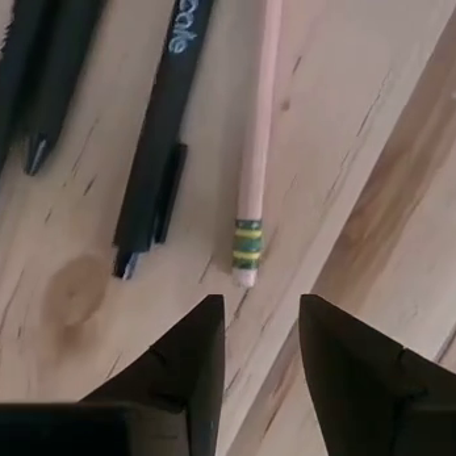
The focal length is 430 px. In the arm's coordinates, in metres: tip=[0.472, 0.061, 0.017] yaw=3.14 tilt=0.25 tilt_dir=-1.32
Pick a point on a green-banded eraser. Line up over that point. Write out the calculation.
Green-banded eraser: at (247, 246)
Where the gripper would land: (264, 286)
Offset right in the picture ≈ -0.006 m
Offset up in the picture ≈ 0.014 m
Picture right, in the arm's axes = (cos(yaw), sin(yaw)) = (cos(3.14), sin(3.14)) = (-1.000, 0.002)
Picture up, in the arm's axes = (-sin(yaw), cos(yaw)) = (-0.002, -1.000)
Move = offset right × picture right + offset up × picture up = -0.006 × (-1.000, 0.002) + 0.014 × (-0.002, -1.000) = (0.006, -0.014) m
New position = tip + move = (0.472, 0.061) + (0.006, -0.014) = (0.478, 0.047) m
Length of the move = √(0.006² + (-0.014)²) = 0.015 m
Lined up to begin with (within 0.02 m)? 0.015 < 0.02, so yes
